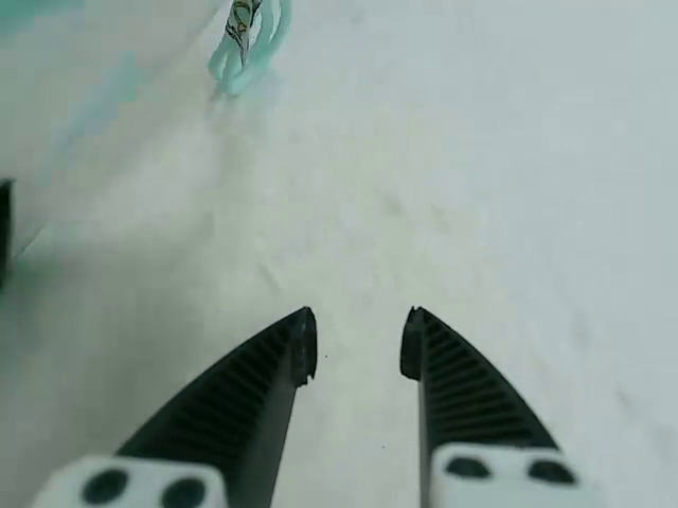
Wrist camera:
Of point (229, 375) and point (469, 238), which sits deeper in the scene?
point (469, 238)
Could you estimate how far point (167, 440) is from the camera?
~8.9 cm
Please give distance of point (195, 436) from point (465, 246).
~17.8 cm
How much distance separates the camera from point (465, 246)?
~23.8 cm
Need to know if point (566, 67) is further from the camera than point (195, 436). Answer yes or no.
yes
How far into the scene is point (545, 78), counting from the camera?
~28.1 cm
Measure point (469, 238) to point (167, 440), straight line.
~18.4 cm
